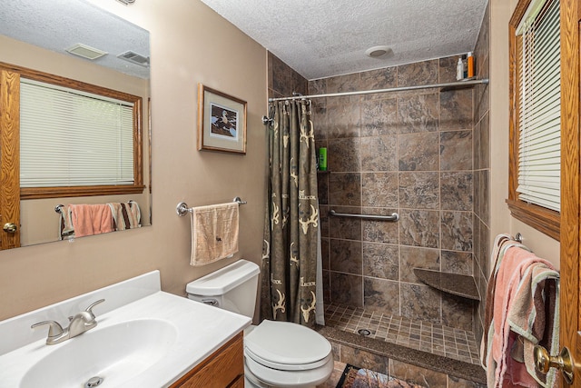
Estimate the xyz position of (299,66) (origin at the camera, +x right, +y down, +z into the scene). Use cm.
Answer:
(8, -112, 252)

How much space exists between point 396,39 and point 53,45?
6.50 ft

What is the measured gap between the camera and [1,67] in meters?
0.87

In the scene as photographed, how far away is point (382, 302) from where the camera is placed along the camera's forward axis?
262 cm

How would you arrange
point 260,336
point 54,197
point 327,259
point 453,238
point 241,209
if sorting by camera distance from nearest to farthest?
point 54,197
point 260,336
point 241,209
point 453,238
point 327,259

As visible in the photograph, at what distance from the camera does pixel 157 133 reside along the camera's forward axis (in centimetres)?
136

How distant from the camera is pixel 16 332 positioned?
90 centimetres

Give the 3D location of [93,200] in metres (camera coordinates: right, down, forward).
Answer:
(-0.77, 0.03, 1.12)

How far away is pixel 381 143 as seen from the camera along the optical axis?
2555 mm

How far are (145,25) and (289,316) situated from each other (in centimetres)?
200

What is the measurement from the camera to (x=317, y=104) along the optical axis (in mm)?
2820

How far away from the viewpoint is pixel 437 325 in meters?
2.40

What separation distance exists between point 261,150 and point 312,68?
1.00m

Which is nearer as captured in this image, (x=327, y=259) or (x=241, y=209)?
(x=241, y=209)

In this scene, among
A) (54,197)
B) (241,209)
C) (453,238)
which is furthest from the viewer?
(453,238)

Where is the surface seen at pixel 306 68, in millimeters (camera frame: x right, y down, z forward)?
(142, -1123, 2562)

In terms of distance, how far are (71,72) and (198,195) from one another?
77cm

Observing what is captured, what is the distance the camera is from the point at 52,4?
1.02 metres

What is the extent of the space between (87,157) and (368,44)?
194 centimetres

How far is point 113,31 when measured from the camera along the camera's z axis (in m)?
1.18

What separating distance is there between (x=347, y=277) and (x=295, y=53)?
2.03 metres

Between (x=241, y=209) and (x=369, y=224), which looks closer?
(x=241, y=209)
